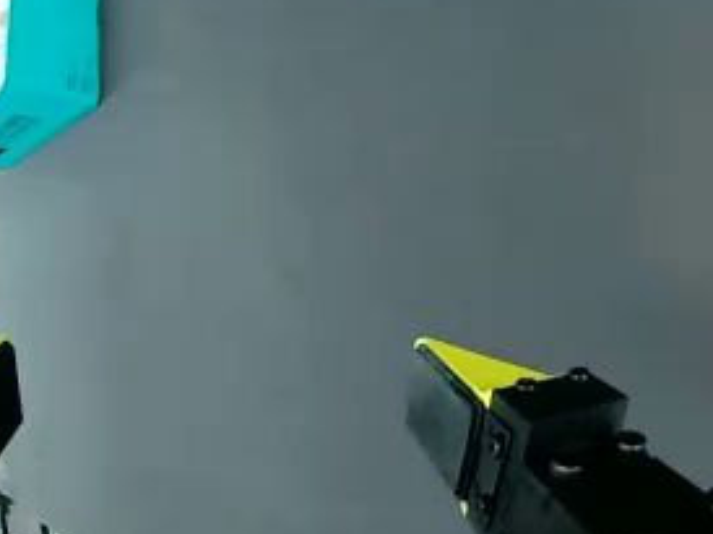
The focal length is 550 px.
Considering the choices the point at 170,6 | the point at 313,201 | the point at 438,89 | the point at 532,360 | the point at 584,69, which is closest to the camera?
the point at 584,69

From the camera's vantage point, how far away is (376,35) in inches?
15.64

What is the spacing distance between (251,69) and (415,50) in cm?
17.1

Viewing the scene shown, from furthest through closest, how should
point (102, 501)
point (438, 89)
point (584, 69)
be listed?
point (102, 501) → point (438, 89) → point (584, 69)

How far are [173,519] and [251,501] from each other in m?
0.144

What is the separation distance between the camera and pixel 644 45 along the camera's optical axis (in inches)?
11.37

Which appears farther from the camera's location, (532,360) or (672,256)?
(532,360)

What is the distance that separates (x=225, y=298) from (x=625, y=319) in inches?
13.63

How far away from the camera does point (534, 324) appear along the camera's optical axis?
0.345 m

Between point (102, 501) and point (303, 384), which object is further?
point (102, 501)

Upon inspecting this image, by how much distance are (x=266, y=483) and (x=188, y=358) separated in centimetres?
15.3

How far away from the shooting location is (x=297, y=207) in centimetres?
45.0

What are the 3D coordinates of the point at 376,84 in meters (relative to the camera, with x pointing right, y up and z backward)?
(0.018, 0.136, -0.400)

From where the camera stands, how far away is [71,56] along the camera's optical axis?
1.930 ft

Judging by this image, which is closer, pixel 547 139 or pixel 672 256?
pixel 672 256

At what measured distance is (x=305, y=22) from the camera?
0.434 m

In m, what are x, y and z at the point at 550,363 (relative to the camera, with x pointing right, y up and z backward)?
(0.128, -0.066, -0.340)

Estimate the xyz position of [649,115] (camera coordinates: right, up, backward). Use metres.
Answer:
(0.184, 0.078, -0.293)

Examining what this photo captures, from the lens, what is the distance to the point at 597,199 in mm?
317

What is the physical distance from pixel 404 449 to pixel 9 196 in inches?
31.66

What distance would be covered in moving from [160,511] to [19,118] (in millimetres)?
550

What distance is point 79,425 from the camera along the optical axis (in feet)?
2.241

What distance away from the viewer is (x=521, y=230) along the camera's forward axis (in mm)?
348
